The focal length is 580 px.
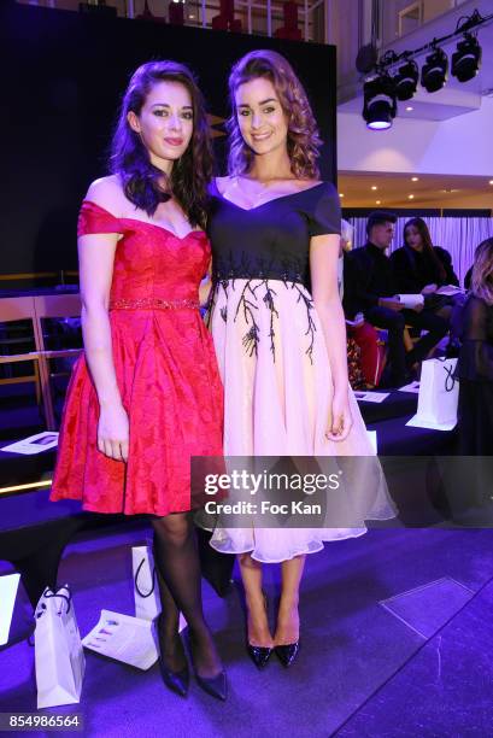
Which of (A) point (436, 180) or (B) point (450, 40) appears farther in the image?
(A) point (436, 180)

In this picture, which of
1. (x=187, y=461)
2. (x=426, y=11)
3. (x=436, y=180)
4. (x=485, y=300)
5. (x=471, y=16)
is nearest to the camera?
(x=187, y=461)

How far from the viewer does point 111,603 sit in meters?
2.12

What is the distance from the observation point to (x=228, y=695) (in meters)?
1.64

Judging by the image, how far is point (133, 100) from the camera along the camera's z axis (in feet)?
4.81

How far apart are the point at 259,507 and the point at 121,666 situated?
2.29ft

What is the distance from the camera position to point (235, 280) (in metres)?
1.58

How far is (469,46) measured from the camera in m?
5.32

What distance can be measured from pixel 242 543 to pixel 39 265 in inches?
165

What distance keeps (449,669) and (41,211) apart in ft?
15.5

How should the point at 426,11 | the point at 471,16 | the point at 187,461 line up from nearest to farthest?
the point at 187,461 < the point at 471,16 < the point at 426,11

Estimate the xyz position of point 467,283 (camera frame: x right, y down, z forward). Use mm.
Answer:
(2676, -1031, 6996)

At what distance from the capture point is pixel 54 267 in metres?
5.18

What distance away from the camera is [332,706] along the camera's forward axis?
1.60 meters

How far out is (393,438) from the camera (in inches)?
106

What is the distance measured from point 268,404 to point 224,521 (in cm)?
38

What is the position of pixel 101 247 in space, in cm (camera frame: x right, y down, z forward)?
(-34, -28, 135)

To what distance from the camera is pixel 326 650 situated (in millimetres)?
1831

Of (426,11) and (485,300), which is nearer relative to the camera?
(485,300)

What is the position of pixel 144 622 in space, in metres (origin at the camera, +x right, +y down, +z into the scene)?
(-0.34, 0.84, 1.90)

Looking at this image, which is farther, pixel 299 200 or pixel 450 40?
pixel 450 40

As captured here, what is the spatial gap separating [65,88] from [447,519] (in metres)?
4.57

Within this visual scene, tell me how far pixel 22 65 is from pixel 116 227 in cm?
435
